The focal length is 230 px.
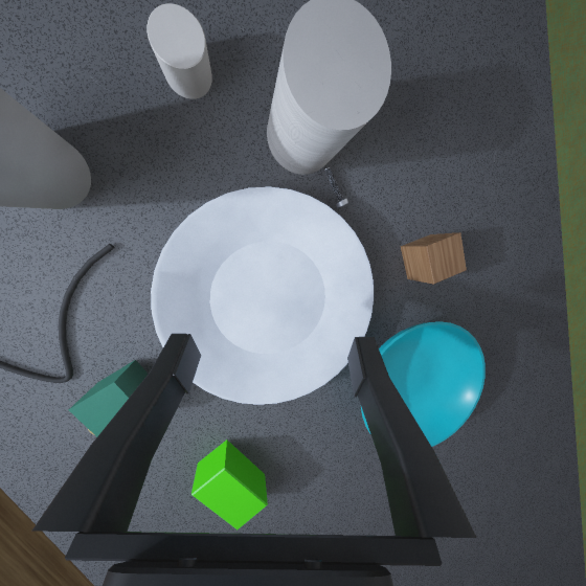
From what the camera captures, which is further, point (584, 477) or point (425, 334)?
point (584, 477)

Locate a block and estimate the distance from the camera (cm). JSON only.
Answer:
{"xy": [230, 485], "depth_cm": 22.3}

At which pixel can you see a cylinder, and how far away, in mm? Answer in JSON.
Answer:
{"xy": [327, 83], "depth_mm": 129}

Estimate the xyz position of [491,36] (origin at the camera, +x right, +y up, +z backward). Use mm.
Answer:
(195, 252, -230)

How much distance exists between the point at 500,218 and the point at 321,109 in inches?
10.48

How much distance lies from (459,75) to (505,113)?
2.69 inches

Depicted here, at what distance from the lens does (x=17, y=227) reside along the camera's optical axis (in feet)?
0.597

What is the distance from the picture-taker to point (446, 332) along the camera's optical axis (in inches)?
10.27

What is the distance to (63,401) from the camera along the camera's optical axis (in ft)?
0.696

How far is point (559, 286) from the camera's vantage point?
31.2 centimetres

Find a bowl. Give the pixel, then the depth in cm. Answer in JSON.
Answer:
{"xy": [435, 376], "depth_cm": 29.1}

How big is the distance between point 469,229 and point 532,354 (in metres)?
0.213

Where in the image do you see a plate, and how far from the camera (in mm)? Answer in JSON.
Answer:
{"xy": [264, 293], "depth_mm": 227}

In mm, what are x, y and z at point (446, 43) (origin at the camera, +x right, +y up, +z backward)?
(146, 237, -223)

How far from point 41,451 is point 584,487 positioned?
2816 millimetres

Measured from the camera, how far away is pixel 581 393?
1378 mm

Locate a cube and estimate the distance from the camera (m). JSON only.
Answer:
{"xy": [108, 397], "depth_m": 0.183}

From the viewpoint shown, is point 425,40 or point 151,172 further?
point 425,40

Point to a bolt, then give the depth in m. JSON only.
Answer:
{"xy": [335, 188], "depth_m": 0.219}

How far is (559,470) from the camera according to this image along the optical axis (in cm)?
38.9

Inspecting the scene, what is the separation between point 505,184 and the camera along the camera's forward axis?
265 millimetres

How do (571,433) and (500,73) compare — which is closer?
(500,73)

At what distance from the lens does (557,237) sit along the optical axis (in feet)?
0.968
